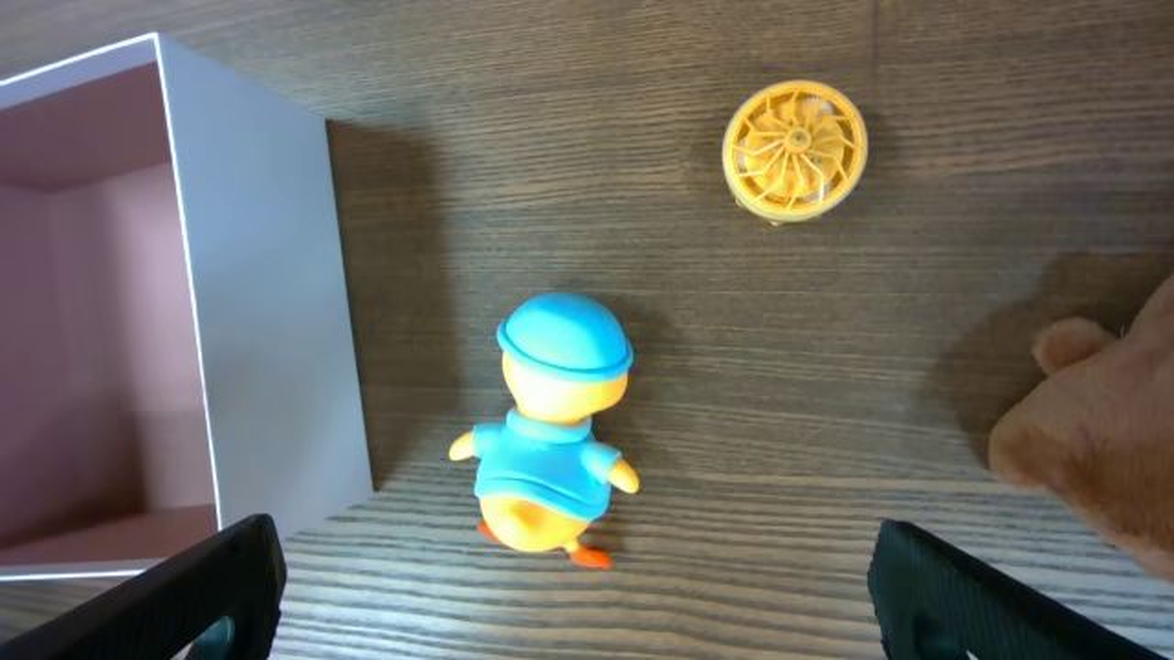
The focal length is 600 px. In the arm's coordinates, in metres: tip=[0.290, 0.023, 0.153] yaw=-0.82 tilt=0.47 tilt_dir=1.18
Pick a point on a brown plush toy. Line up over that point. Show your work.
Brown plush toy: pixel (1083, 442)
Going straight down, the gripper lands at: (663, 407)
Offset right in the image ≈ 0.131 m
Offset up in the image ≈ 0.001 m
Image right, in the arm's axes = (cos(yaw), sin(yaw)) = (cos(-0.82), sin(-0.82)) = (0.682, -0.731)
Image up, in the arm's axes = (-sin(yaw), cos(yaw)) = (0.731, 0.682)
Move = offset right * image right + offset up * image up = 0.131 * (0.682, -0.731) + 0.001 * (0.731, 0.682) = (0.090, -0.095) m
New position = tip + move = (0.290, 0.023) + (0.090, -0.095) = (0.380, -0.072) m
Distance to move = sqrt(0.090^2 + (-0.095)^2) = 0.131 m
Lined up before the move (within 0.02 m)? 0.131 >= 0.02, so no
